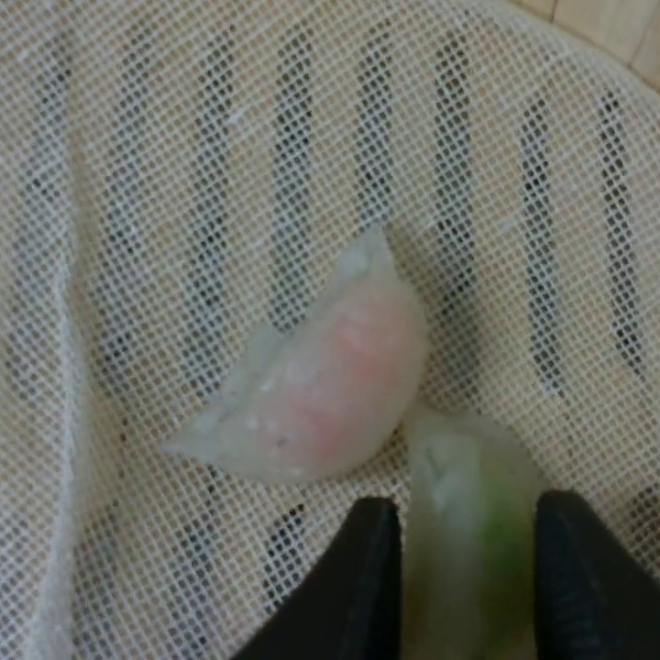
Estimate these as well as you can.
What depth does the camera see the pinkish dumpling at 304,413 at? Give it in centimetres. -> 12.6 centimetres
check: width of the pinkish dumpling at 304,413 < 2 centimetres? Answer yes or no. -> no
